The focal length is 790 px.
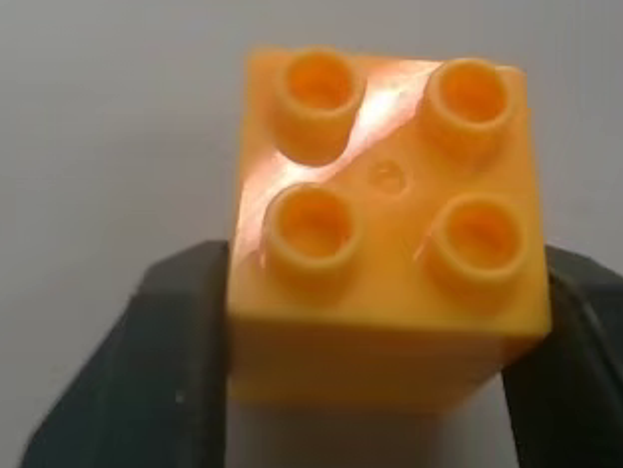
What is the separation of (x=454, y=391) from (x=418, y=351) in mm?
12

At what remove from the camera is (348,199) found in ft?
0.255

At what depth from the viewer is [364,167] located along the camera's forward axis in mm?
85

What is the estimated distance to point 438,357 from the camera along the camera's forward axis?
86 mm

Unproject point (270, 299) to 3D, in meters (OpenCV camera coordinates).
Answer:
(-0.004, 0.006, 0.079)

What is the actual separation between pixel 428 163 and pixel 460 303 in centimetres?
1.6

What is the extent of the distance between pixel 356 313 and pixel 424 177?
0.017 meters

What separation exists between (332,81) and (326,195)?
0.055ft

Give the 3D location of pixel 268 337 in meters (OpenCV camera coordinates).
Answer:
(-0.005, 0.011, 0.083)

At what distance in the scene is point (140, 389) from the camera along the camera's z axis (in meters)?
0.067

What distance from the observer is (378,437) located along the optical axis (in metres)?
0.096

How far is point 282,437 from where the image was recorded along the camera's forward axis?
0.094 m

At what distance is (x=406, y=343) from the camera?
8.2cm

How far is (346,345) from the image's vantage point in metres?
0.084

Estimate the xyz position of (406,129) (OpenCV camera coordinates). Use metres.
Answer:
(0.010, -0.012, 0.087)

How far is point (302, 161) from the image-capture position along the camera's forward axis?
0.279 ft

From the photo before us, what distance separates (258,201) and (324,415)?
2.9 centimetres
